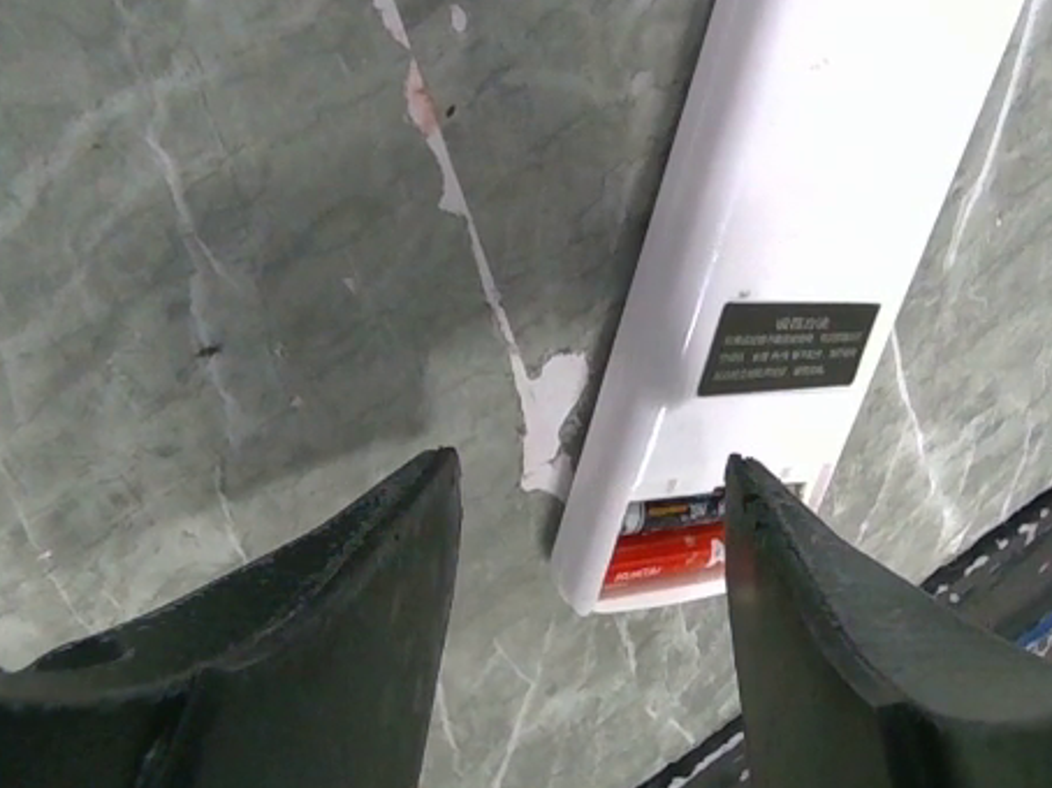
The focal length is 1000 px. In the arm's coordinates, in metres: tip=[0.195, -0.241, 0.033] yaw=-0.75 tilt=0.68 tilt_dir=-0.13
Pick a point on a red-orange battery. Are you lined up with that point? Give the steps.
Red-orange battery: at (663, 552)
Where the gripper would land if it went straight down: (511, 398)
Offset right in the image ≈ 0.024 m
Offset up in the image ≈ -0.035 m
Image right, in the arm's axes = (cos(yaw), sin(yaw)) = (cos(-0.75), sin(-0.75)) = (0.732, -0.682)
Image up, in the arm's axes = (-sin(yaw), cos(yaw)) = (0.682, 0.732)
Move = offset right × image right + offset up × image up = 0.024 × (0.732, -0.682) + (-0.035) × (0.682, 0.732) = (-0.006, -0.042) m
New position = tip + move = (0.195, -0.241) + (-0.006, -0.042) = (0.189, -0.283) m
Distance to move = √((-0.006)² + (-0.042)²) = 0.042 m
Lined up (within 0.02 m)? 0.042 ≥ 0.02, so no
